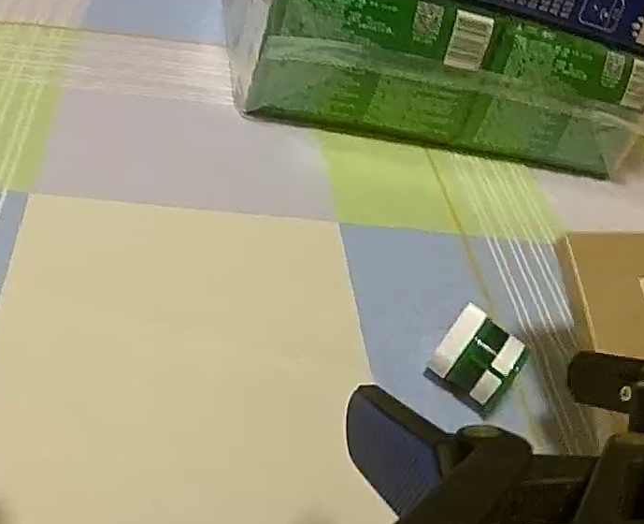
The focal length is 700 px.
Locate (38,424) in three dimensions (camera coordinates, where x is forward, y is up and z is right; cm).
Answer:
(21.3, -5.5, -9.1)

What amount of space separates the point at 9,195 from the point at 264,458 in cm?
16.1

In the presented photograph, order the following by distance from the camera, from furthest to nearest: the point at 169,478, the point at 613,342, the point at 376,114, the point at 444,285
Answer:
the point at 376,114 → the point at 444,285 → the point at 613,342 → the point at 169,478

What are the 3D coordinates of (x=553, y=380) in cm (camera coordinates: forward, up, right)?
(30.5, -5.3, 10.8)

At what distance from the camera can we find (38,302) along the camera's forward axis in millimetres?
249

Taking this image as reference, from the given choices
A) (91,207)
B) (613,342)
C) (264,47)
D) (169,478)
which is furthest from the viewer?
(264,47)

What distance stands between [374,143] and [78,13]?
21.6 cm

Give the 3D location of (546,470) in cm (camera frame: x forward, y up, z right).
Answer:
(9.4, -2.9, 3.3)

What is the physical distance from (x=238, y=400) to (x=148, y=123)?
175mm

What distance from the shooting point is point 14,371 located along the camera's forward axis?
0.223 meters

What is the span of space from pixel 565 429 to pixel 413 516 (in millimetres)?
229

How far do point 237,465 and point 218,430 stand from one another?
0.015m

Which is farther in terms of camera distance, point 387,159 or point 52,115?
point 387,159

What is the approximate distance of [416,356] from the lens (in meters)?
0.290

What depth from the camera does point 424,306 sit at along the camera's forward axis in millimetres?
314

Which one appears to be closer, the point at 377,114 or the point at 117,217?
the point at 117,217

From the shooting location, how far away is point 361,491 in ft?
0.772

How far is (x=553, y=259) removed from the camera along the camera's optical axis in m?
0.373

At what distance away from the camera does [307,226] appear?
1.086ft

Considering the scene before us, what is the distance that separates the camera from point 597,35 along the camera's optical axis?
14.97 inches

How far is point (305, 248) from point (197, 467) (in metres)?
0.126

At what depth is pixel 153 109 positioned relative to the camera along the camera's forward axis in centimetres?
36.6

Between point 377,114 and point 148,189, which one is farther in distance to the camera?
point 377,114
